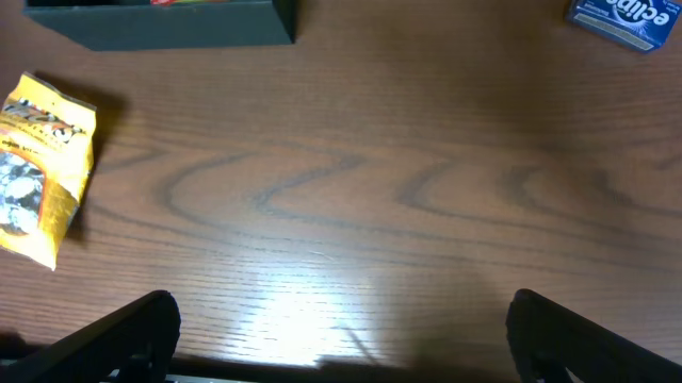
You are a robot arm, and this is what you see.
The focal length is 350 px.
What's the depth to point (606, 270)? Answer: 30.4 centimeters
what depth is point (212, 306) at Answer: 33.1 centimeters
What is the depth value of point (183, 161)? Answer: 33.5 centimeters
For this image, is point (287, 130) less than 50 centimeters away from the camera? Answer: yes
What's the distance from my viewpoint to point (246, 243)? Answer: 32.9 centimeters
